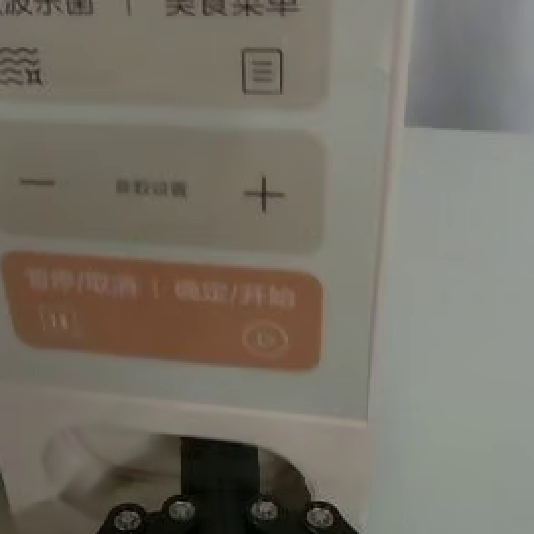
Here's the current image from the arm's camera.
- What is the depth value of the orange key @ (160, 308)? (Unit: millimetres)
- The camera is 143 millimetres from the orange key @ (160, 308).
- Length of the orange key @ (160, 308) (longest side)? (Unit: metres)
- Probably 0.059 metres.
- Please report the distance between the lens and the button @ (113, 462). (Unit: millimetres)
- Estimated at 168 millimetres.
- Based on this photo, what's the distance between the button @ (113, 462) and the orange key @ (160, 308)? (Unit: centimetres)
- 4.7 centimetres or so.
